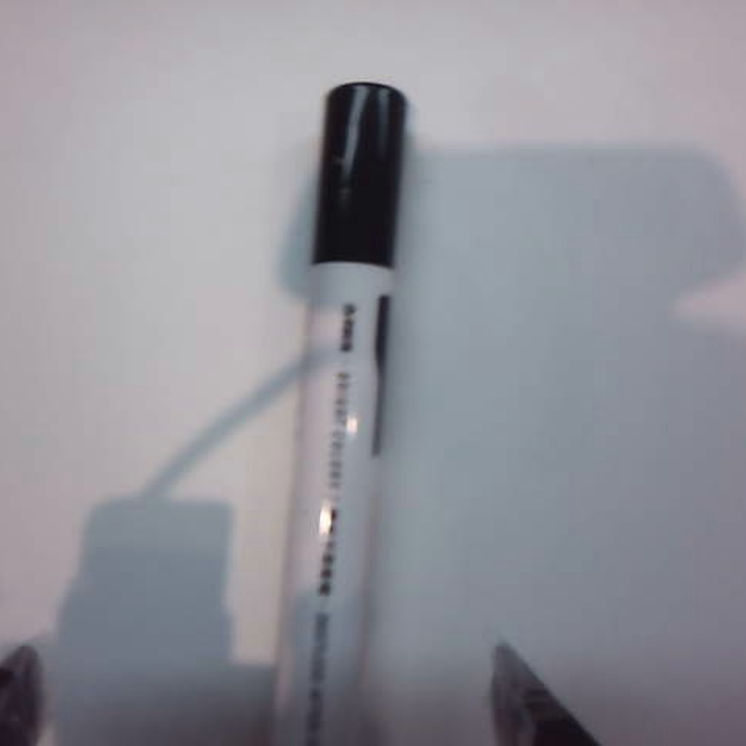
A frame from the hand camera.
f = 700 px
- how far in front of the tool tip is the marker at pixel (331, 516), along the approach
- 2.7 cm
